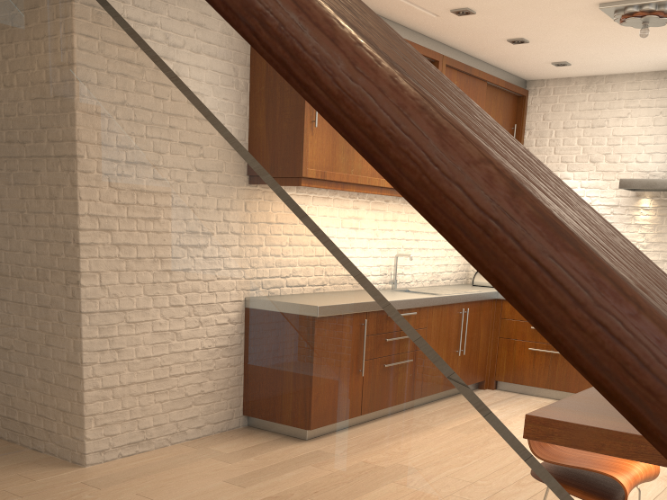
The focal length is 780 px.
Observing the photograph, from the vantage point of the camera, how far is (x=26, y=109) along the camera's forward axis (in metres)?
0.62

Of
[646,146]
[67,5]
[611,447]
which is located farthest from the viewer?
[646,146]

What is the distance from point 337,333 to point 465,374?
6603mm

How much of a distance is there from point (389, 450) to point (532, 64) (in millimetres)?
7022

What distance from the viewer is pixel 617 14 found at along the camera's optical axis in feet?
17.3

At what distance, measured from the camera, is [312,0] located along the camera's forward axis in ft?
1.37

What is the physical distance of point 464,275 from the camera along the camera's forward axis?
8.03 metres

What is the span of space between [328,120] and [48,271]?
32 centimetres

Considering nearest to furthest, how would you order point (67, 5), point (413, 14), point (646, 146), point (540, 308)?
point (540, 308) → point (67, 5) → point (413, 14) → point (646, 146)

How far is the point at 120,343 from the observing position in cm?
57

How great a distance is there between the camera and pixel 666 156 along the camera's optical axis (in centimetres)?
702

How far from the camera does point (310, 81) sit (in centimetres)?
41

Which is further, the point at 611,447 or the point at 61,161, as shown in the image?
the point at 611,447

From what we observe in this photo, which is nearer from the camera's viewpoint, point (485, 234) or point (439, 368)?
point (485, 234)

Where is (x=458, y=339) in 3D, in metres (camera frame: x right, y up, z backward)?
(1.07, -0.76, -6.69)

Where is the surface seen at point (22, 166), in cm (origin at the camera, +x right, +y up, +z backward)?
(-24, 6, -63)

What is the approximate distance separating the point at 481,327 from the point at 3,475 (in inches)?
260

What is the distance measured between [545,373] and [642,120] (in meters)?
2.31

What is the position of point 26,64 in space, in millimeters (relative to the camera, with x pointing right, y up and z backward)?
(-228, 134, -619)

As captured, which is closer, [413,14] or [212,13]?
[212,13]

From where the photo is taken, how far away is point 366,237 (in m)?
6.54

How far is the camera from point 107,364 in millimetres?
574

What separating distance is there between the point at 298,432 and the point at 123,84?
0.86ft
